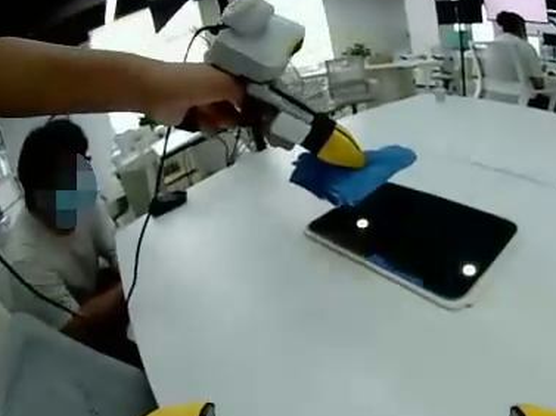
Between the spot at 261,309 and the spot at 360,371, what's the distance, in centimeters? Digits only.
12.7
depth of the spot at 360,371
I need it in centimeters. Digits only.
20.6
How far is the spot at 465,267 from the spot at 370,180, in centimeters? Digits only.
12.5
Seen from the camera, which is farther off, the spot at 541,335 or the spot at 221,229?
spot at 221,229
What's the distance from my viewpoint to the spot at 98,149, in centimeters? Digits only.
370.9
